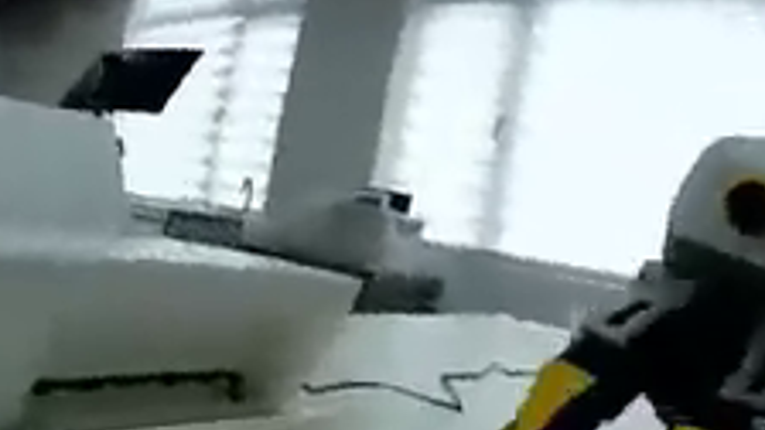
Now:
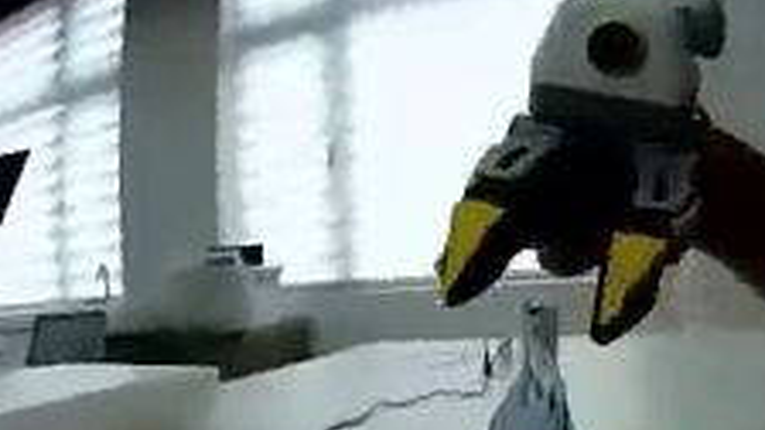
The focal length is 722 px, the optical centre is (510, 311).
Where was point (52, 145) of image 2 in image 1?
[225, 52]
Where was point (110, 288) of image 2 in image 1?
[252, 202]
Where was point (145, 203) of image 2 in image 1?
[304, 129]
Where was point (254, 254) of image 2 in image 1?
[401, 202]
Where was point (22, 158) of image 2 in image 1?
[192, 58]
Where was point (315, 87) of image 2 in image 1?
[497, 56]
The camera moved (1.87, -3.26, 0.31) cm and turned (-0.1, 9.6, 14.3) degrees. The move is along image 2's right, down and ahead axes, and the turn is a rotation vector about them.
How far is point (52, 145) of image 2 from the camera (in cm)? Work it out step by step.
In image 1: (225, 52)
Lens distortion: too large to triangulate
Depth ≈ 322.4 cm
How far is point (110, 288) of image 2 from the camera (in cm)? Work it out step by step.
In image 1: (252, 202)
Lens distortion: too large to triangulate
Depth ≈ 310.8 cm
